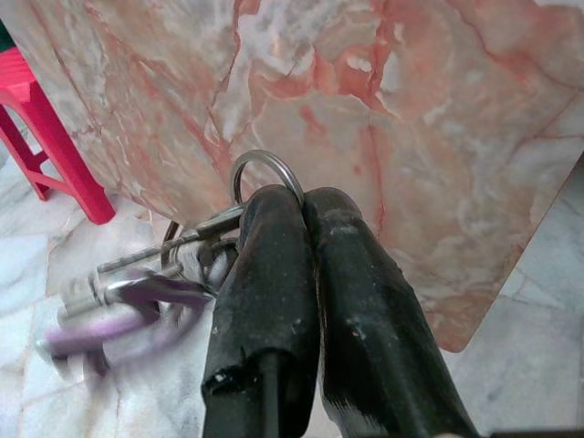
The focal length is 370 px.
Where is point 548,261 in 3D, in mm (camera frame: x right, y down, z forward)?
(634, 120, 900)

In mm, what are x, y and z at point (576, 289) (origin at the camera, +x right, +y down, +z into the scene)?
(664, 180, 854)

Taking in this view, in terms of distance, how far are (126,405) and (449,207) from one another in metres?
0.77

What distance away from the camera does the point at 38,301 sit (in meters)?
0.97

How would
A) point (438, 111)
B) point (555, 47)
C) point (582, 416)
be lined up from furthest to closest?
1. point (582, 416)
2. point (438, 111)
3. point (555, 47)

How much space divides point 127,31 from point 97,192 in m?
0.72

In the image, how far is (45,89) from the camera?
28.70 inches

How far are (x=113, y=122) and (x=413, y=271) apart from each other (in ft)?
1.83

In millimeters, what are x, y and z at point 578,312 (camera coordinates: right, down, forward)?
(646, 225, 826)

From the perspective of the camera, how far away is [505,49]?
26.5 centimetres

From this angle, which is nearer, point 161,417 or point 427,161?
point 427,161

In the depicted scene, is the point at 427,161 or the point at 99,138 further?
the point at 99,138

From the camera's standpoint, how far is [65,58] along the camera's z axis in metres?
0.61

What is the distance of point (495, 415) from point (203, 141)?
73.7 cm

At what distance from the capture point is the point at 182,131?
554 millimetres

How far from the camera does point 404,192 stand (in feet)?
1.31

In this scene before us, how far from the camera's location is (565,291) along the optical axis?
85.4 cm

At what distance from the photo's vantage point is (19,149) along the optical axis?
1.12m

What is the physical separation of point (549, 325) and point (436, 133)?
2.397 ft

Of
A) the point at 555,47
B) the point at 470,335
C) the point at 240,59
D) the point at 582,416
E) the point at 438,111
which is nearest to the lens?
the point at 555,47

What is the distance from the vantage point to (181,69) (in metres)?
0.47

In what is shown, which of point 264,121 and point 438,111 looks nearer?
point 438,111

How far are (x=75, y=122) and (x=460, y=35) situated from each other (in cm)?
73.3
